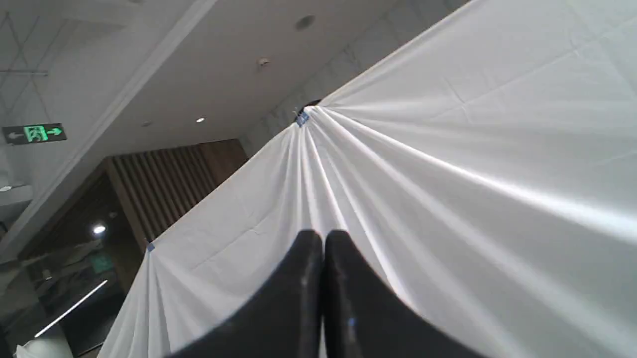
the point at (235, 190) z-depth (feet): 5.0
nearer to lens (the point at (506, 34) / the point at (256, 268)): point at (506, 34)
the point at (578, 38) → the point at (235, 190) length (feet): 3.5
